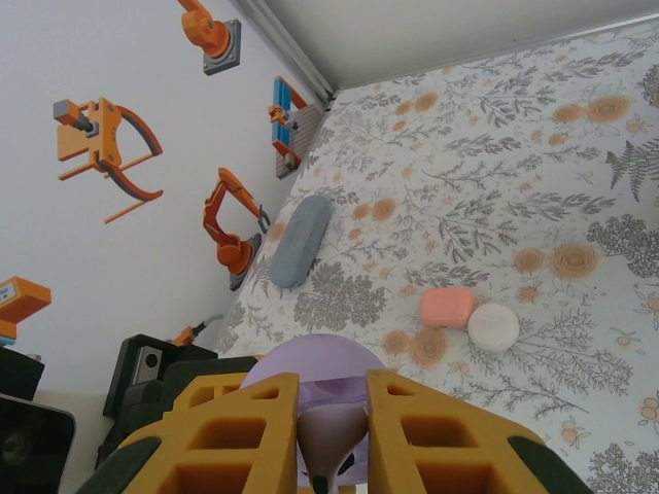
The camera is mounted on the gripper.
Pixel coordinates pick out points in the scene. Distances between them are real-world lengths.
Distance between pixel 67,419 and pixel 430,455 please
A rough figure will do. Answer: 13 cm.
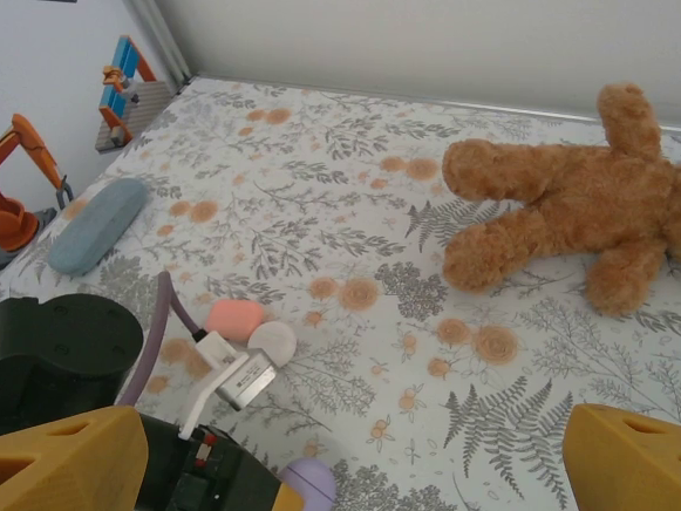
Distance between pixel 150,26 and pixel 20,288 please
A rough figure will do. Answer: 50 cm.
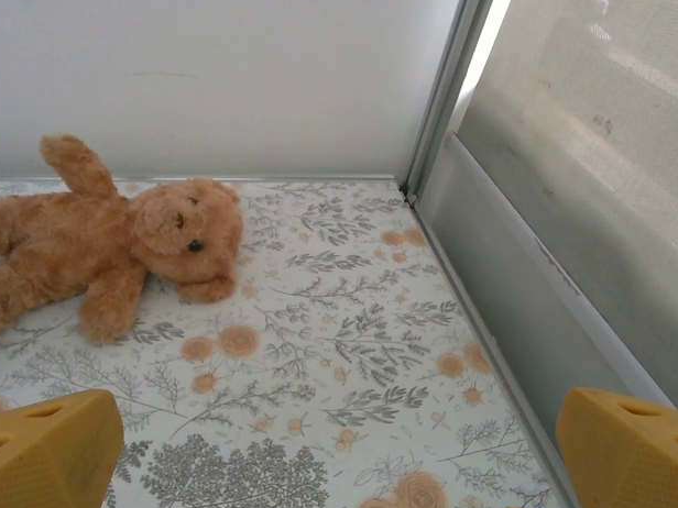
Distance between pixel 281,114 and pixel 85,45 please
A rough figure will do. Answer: 26 cm.
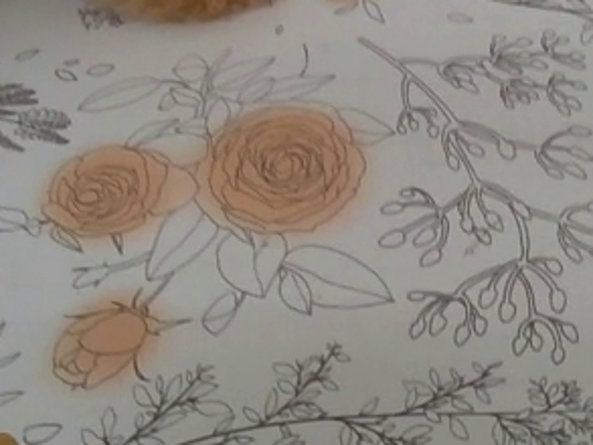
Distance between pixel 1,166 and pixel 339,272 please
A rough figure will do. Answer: 9 cm.
